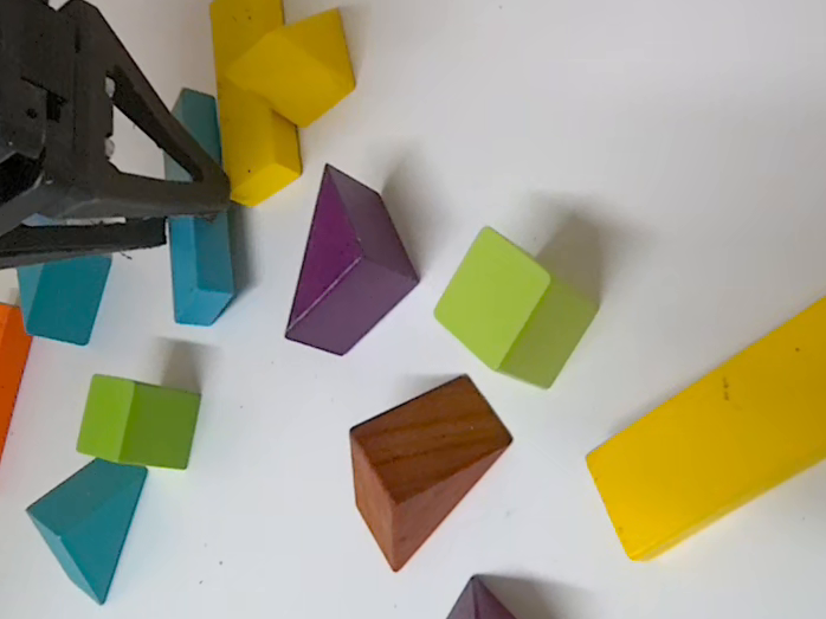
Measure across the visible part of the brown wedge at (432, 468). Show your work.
Physical span ≈ 3.4 cm
Opposite edges: (398, 406), (454, 508)
Span in the image = √((454 - 398)² + (508 - 406)²) = 116 px
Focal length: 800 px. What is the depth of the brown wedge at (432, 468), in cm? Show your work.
Distance from the camera = focal length × physical span / span in the image = 800 × 3.4 / 116 = 23.4 cm
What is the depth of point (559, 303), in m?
0.22
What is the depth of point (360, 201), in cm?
27.5
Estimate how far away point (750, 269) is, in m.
0.22
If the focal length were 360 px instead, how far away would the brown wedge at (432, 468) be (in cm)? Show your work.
Distance from the camera = focal length × physical span / span in the image = 360 × 3.4 / 116 = 10.6 cm
